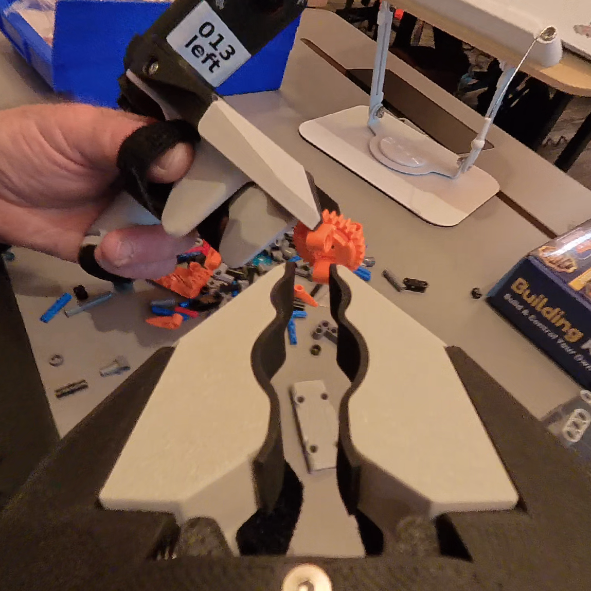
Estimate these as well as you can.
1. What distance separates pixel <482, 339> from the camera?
That's 0.335 meters.
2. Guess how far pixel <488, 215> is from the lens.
Approximately 0.468 meters.
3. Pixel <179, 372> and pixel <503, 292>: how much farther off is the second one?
By about 0.260 meters.
